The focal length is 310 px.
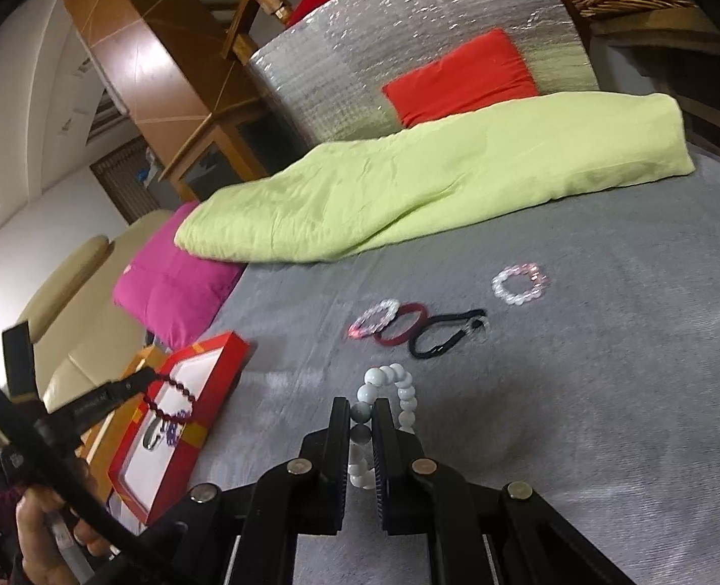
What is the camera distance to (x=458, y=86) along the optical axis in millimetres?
648

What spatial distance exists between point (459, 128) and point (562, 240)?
253 mm

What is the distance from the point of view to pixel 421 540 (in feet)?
0.405

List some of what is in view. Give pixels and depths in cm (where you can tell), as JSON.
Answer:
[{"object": "red bracelet", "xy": [172, 399]}, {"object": "clear bracelet", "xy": [521, 282]}, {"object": "grey blanket", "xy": [604, 373], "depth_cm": 14.0}, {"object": "black hair tie", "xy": [448, 338]}, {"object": "tray", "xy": [223, 373], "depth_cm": 33.4}, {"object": "pink-clear bracelet", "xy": [374, 318]}]

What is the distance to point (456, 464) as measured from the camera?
15.1 centimetres

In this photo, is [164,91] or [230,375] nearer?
[230,375]

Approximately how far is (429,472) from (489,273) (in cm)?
23.0

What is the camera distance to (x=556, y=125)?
281mm

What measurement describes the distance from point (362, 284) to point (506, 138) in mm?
271

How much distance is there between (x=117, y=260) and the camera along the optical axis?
81.4 centimetres

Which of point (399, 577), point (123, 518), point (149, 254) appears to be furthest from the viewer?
point (149, 254)

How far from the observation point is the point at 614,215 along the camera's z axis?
0.748 feet

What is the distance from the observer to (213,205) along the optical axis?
0.579 m

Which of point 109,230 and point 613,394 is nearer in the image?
point 613,394

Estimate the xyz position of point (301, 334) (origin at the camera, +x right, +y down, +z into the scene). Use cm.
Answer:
(-6.9, 4.9, 35.8)

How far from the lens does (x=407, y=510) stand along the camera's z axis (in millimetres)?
58

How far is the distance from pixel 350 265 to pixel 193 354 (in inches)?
11.66

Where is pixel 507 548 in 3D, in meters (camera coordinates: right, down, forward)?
(0.032, 0.053, 0.043)
